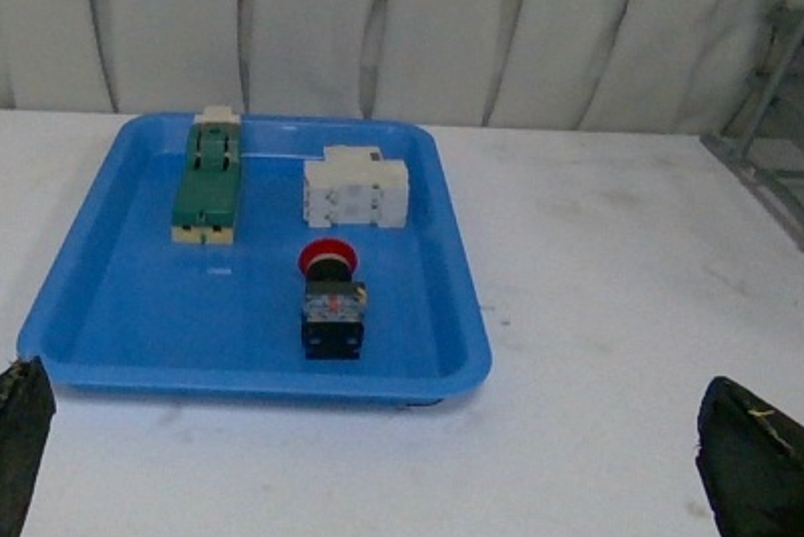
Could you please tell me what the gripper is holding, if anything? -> Nothing at all.
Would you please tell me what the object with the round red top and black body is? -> It looks like a red mushroom-head push button, the kind used as an emergency stop.
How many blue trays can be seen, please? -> Just one.
I need the distance from the fingertips to the button located at (332, 298). Tell me briefly. -> Approximately 38 cm.
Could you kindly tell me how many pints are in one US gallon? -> There are eight US pints in one US gallon.
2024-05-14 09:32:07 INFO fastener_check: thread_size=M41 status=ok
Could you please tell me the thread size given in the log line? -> M41.
